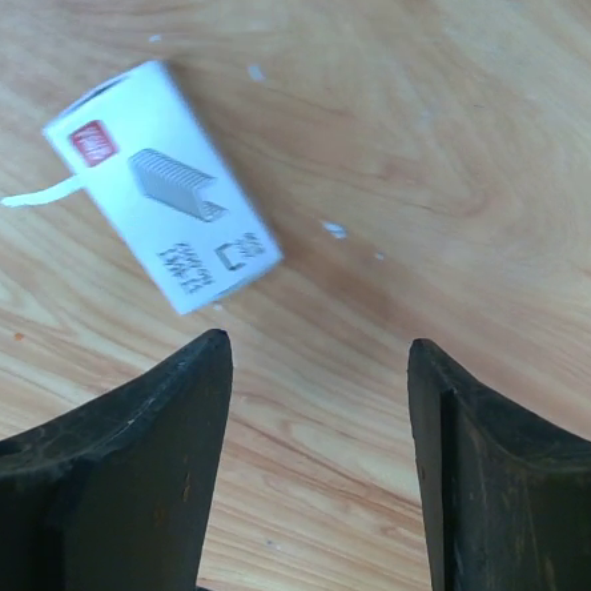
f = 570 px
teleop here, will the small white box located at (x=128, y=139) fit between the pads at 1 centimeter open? Nope
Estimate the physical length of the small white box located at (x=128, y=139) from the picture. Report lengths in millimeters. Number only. 56
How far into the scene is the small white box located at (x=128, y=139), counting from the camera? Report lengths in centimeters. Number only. 12.8
